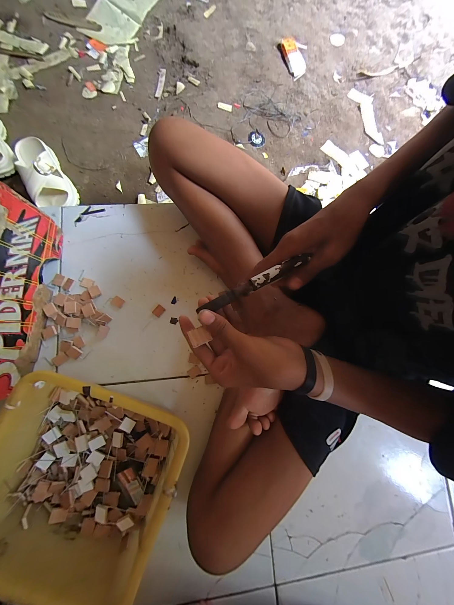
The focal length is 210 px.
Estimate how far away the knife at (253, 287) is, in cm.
25.5
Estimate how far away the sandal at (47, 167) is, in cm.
57.0
